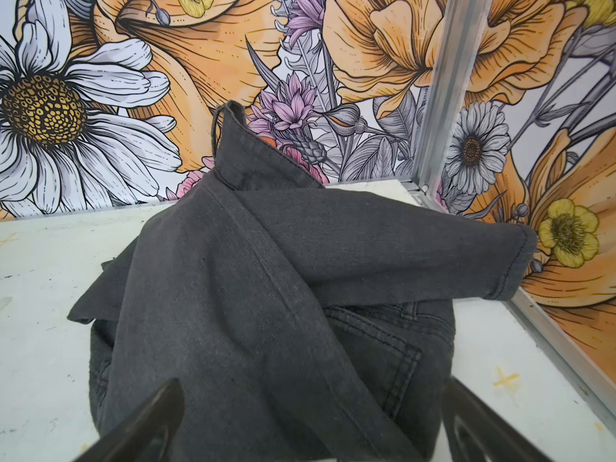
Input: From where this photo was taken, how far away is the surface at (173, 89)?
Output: approximately 369 millimeters
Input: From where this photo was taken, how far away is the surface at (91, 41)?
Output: approximately 331 millimeters
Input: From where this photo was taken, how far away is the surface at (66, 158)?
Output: approximately 397 millimeters
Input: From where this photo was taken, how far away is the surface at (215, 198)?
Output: approximately 218 millimeters
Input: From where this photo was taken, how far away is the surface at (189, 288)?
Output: approximately 169 millimeters
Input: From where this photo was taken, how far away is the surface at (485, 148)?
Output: approximately 359 millimeters
